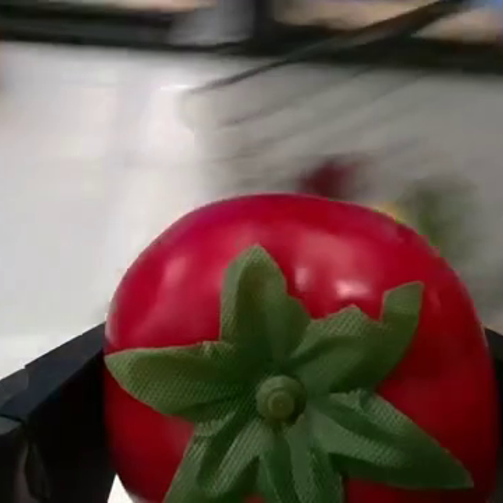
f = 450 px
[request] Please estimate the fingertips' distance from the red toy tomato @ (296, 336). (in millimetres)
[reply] It measures 46 millimetres.
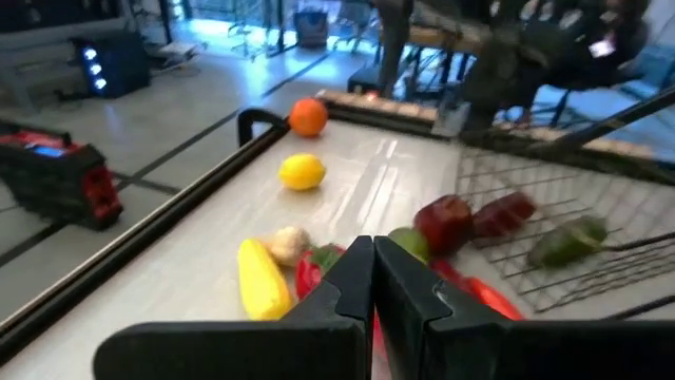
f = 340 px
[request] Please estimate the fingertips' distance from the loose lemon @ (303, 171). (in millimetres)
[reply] It measures 401 millimetres.
